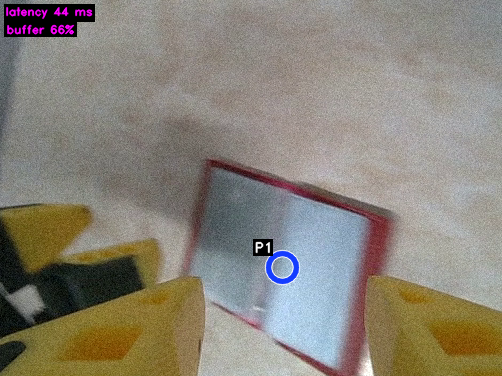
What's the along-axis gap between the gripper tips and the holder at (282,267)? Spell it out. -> one hundred forty-eight millimetres
